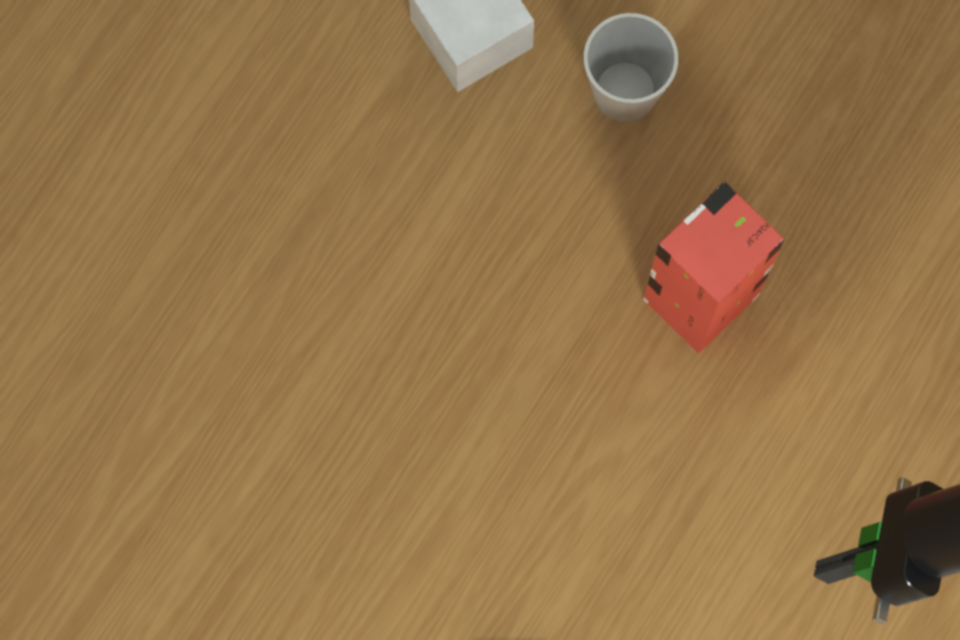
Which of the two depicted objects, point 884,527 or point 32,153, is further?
point 32,153

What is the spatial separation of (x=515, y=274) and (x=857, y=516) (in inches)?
13.54

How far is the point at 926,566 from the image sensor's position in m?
1.604

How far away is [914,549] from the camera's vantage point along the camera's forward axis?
5.257 feet

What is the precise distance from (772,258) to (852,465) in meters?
0.211

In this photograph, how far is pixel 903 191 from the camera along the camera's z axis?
2.051 metres

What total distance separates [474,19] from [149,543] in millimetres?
504

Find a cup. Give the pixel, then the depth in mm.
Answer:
[629,65], 2073 mm

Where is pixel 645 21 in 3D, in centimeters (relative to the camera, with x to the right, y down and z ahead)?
(13.5, -24.4, 199.9)

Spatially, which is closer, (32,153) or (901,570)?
(901,570)

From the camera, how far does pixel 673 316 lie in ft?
6.530

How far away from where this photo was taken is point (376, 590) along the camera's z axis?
197.5 centimetres

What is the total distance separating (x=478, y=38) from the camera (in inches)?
79.15

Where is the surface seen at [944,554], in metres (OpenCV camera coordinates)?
(0.301, 0.152, 1.586)

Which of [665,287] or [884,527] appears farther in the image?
[665,287]

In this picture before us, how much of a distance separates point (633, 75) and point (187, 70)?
378 millimetres

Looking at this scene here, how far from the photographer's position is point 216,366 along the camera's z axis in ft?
6.621

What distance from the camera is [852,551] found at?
168.4 cm
